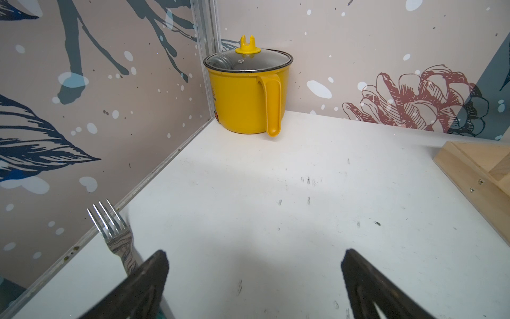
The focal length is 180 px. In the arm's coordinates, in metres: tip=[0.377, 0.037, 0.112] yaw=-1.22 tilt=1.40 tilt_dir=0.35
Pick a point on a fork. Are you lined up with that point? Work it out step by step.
Fork: pixel (115, 233)
Going straight down, the gripper lands at: (254, 318)
Offset right in the picture ≈ -0.164 m
Offset up in the picture ≈ 0.073 m
Picture right, in the arm's axes = (cos(yaw), sin(yaw)) = (cos(-1.22), sin(-1.22)) = (0.344, -0.939)
Picture up, in the arm's axes = (-sin(yaw), cos(yaw)) = (0.939, 0.344)
Move = offset right · picture right + offset up · picture up = -0.164 · (0.344, -0.939) + 0.073 · (0.939, 0.344) = (0.012, 0.179) m
Target = tip + move = (0.377, 0.037) + (0.012, 0.179) = (0.389, 0.216) m
Distance to move = √(0.012² + 0.179²) = 0.179 m
Lined up (within 0.02 m)? 0.179 ≥ 0.02, so no
